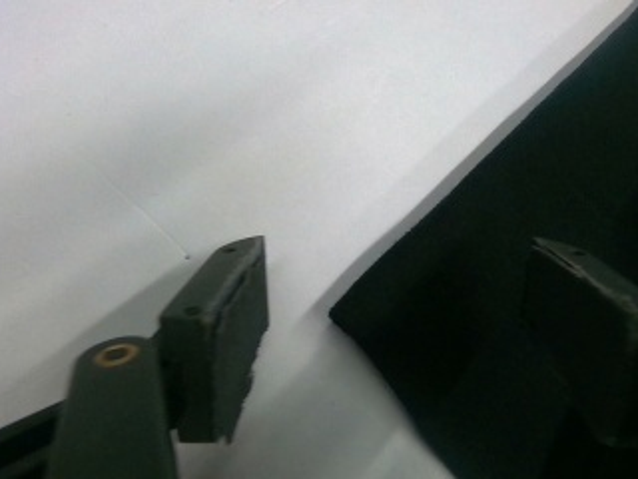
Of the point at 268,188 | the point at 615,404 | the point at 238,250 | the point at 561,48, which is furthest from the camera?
the point at 561,48

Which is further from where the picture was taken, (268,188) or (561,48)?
(561,48)

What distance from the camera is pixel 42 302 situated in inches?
3.97

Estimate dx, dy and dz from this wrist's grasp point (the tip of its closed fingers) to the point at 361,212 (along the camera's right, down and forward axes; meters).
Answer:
(-0.008, -0.015, 0.013)

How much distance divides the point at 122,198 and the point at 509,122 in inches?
5.03

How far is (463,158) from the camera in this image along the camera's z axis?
0.140m

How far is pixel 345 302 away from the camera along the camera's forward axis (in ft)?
0.365

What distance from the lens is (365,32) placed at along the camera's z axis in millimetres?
151

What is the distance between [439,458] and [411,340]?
0.029 metres

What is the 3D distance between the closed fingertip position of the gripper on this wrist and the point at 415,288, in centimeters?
1.0

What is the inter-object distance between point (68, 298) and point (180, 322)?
2.06 inches

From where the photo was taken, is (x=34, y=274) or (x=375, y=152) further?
(x=375, y=152)

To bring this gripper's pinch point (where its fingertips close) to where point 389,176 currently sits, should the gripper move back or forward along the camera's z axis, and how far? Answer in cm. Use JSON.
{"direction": "forward", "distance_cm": 1.9}

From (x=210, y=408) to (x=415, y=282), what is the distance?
6.8 cm

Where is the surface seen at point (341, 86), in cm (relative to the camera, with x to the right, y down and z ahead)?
(0.8, -4.9, 14.0)

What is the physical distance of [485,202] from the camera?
13.1cm

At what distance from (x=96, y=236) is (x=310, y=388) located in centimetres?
6.3

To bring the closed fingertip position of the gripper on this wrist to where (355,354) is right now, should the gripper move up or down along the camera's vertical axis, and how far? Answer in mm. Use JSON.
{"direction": "down", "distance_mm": 22}

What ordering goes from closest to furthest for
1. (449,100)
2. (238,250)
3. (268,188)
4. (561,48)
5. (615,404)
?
(615,404)
(238,250)
(268,188)
(449,100)
(561,48)

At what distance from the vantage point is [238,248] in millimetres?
91

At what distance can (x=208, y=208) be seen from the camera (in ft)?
0.381

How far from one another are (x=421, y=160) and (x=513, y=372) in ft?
0.225

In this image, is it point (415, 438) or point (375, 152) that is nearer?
point (415, 438)

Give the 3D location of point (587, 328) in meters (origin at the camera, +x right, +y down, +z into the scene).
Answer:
(0.047, 0.016, 0.072)

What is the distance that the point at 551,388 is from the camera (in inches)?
4.51

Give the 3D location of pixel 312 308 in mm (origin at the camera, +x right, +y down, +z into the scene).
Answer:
(-2, 18, 112)

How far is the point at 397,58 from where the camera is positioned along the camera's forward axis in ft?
0.491
